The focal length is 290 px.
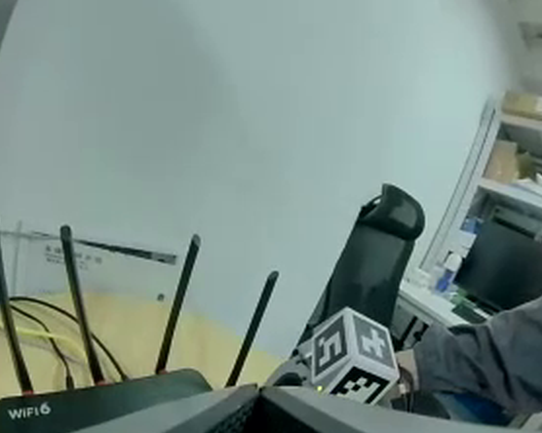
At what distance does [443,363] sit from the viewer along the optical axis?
0.966 feet

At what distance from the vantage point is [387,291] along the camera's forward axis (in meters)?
1.196

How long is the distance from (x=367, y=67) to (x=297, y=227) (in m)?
0.464

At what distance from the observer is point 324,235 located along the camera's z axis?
2.759 feet

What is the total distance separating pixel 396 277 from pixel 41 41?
4.536ft

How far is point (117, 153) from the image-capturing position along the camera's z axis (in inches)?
19.23

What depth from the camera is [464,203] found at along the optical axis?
1.669 meters

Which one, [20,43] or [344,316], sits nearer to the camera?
[344,316]

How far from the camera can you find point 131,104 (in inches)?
18.65

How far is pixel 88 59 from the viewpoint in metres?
0.411

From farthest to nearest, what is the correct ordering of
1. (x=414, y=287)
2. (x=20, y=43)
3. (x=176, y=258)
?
(x=414, y=287) > (x=176, y=258) > (x=20, y=43)

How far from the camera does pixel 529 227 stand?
69.47 inches

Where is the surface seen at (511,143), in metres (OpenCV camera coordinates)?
(1.480, -0.472, 1.512)

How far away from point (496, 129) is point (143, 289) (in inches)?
81.89

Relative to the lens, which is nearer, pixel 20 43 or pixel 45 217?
pixel 20 43

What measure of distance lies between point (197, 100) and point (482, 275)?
153.9 cm

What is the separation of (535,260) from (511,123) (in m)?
0.900

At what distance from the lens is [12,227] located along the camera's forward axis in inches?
16.51

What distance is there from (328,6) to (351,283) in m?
0.894

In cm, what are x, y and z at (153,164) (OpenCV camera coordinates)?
(-22.2, -10.0, 52.9)

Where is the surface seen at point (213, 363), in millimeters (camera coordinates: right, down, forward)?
(-97, 249, 454)

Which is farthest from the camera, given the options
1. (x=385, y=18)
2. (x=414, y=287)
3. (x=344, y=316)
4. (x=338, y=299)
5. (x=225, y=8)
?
(x=414, y=287)
